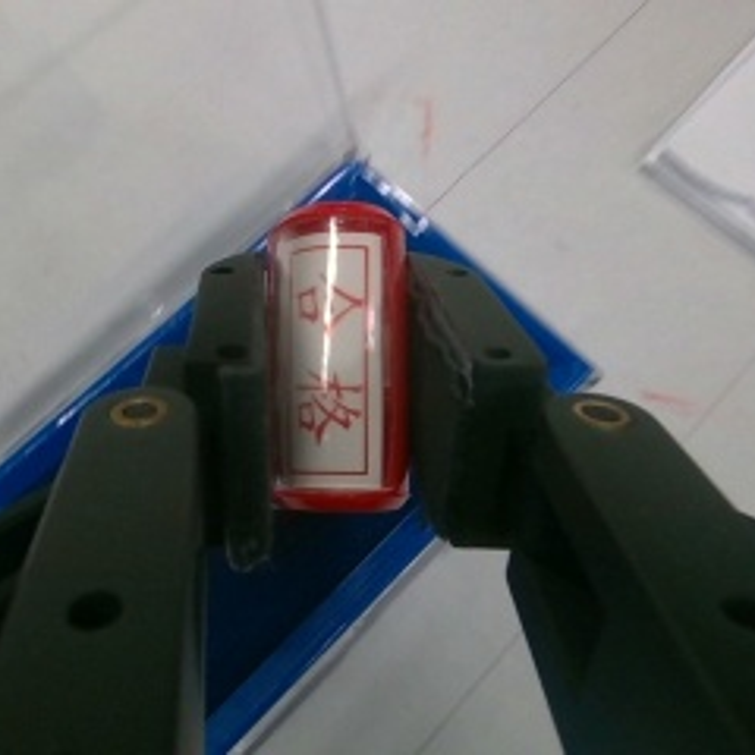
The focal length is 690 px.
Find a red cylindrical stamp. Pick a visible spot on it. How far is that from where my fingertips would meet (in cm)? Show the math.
Where the fingertips would meet: at (316, 348), depth ≈ 10.8 cm
Red cylindrical stamp: at (338, 243), depth ≈ 10.4 cm
Forward = object depth − fingertip depth = 10.4 − 10.8 = -0.4 cm
Right of the fingertips ≈ 0.3 cm
Down from the fingertips ≈ -1.6 cm
Distance = √(forward² + right² + down²) = √((-0.4)² + 0.3² + (-1.6)²) = 1.7 cm
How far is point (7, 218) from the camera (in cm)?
19.3
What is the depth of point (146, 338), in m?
0.166
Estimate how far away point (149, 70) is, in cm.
20.6
